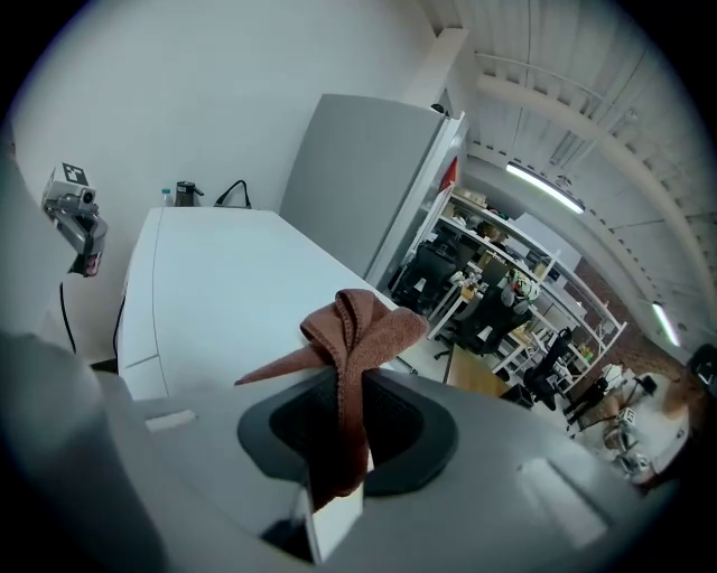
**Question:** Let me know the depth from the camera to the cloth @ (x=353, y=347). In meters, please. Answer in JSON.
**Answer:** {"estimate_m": 0.10}

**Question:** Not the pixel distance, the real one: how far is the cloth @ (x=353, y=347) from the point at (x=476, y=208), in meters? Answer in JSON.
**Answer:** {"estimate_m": 3.21}

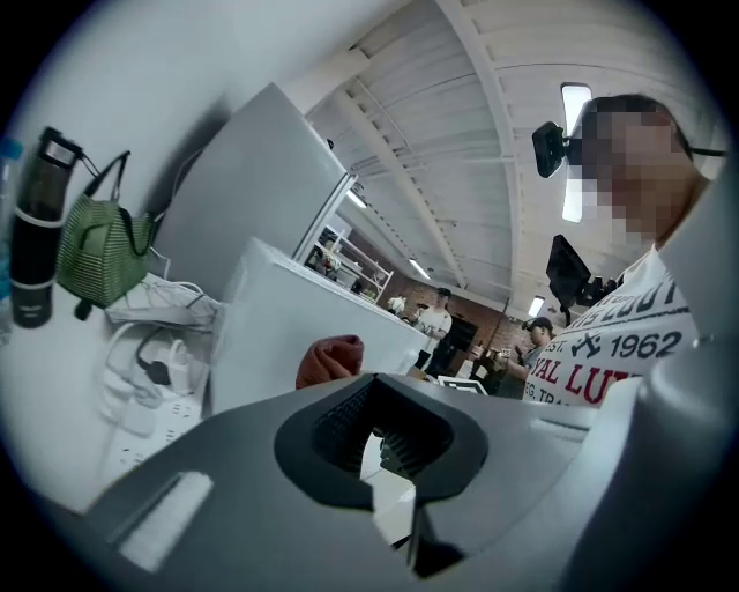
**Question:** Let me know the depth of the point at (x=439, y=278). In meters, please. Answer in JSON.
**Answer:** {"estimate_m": 4.28}

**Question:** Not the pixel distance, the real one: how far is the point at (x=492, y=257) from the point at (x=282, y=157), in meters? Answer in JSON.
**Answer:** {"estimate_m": 3.67}

